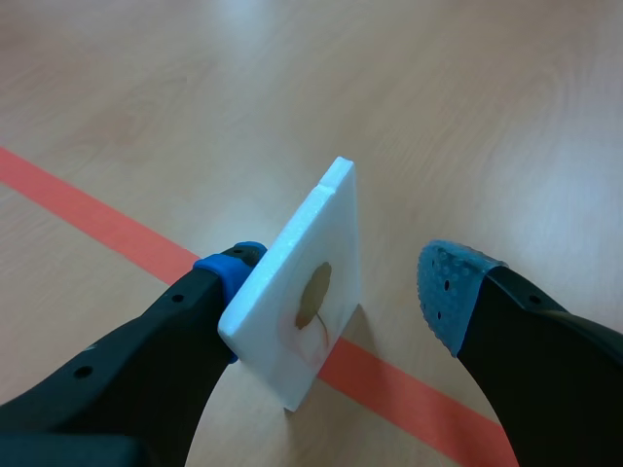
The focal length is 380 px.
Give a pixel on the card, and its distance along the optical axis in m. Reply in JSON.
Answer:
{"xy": [309, 249], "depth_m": 0.098}

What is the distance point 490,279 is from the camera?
0.330ft

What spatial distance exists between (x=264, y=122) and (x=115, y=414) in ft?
0.638

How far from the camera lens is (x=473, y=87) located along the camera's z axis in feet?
0.789

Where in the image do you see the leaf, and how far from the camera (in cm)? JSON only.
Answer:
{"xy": [315, 290], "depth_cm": 11.3}

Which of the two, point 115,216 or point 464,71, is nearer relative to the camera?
point 115,216

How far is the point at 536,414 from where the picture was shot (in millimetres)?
90

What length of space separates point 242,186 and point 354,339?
4.01 inches

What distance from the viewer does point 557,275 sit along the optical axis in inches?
6.55

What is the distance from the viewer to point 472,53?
26.1 centimetres

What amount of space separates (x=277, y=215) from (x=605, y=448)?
0.501 ft

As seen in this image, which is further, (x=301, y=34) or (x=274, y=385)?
(x=301, y=34)

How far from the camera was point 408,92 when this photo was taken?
0.241 meters

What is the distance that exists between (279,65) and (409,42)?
9.4 centimetres

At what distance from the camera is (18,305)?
0.175 meters

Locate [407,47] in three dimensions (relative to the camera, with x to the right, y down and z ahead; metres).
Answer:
(0.066, -0.138, 0.269)

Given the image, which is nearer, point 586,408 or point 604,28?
point 586,408

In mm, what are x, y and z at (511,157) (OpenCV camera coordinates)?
(107, -46, 206)

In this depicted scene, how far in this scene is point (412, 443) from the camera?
135 mm
